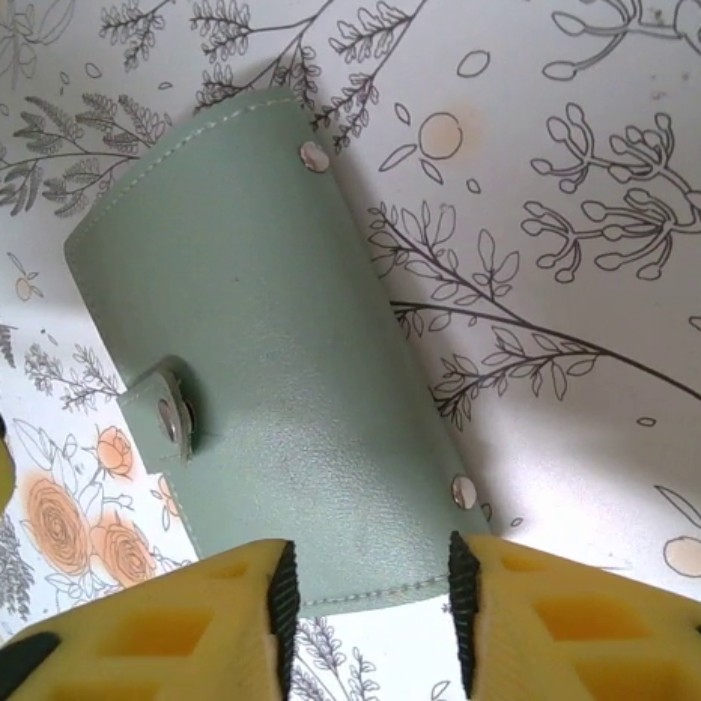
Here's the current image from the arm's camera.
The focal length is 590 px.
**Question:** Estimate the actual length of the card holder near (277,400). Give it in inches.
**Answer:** 4.1 in

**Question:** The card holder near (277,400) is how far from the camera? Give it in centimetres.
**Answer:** 11.8 cm

